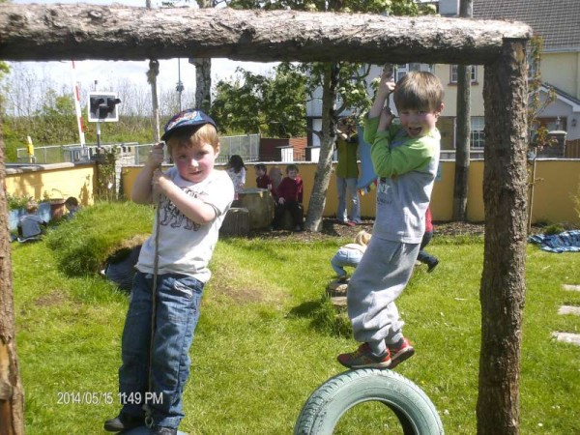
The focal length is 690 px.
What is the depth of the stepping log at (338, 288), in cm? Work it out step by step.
Opposite edges: (326, 288), (347, 288)
True size ≈ 22.3 cm
Size in pixels = 347 - 326 = 21 px
Depth = focal length * true size / size in pixels = 690 * 22.3 / 21 = 732.7 cm
